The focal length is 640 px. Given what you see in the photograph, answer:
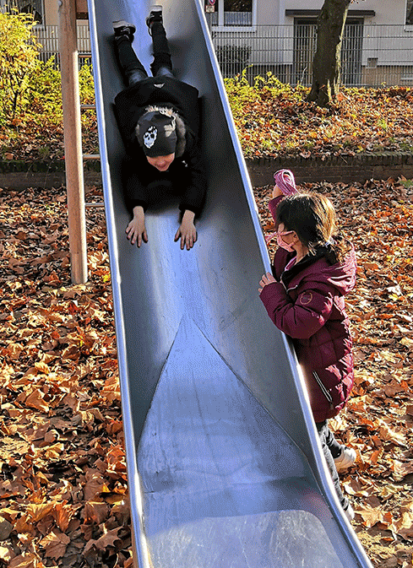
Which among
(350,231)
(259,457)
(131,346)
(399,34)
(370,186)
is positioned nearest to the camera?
(259,457)

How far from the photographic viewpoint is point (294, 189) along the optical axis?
3.15 meters

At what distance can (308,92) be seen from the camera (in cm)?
1191

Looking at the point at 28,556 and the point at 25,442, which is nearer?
the point at 28,556

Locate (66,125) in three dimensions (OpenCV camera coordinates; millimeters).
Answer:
(-1085, -1229, 4908)

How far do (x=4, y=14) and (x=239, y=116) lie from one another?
12.9ft

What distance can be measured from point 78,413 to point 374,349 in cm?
209

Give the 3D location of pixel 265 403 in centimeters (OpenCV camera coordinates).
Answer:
(27, 54, 298)

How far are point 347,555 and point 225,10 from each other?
2175 cm

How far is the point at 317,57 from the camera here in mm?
11291

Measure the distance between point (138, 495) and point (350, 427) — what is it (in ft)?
5.50

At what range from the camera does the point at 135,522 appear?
224cm

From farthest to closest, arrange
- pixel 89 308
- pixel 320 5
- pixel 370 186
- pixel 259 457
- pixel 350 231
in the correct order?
pixel 320 5, pixel 370 186, pixel 350 231, pixel 89 308, pixel 259 457

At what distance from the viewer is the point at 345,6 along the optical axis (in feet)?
36.2

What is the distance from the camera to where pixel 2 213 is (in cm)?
711

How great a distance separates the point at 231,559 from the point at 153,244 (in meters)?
2.07

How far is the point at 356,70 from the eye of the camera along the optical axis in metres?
17.4

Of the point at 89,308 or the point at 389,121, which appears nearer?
the point at 89,308

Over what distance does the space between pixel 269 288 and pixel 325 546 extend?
3.46 ft

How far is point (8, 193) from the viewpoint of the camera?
7.86 m

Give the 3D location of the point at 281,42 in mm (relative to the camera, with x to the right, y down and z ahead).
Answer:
(2086, -6709, 17652)

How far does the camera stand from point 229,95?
1123 cm

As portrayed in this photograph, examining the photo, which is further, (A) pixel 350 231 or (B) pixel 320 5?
(B) pixel 320 5
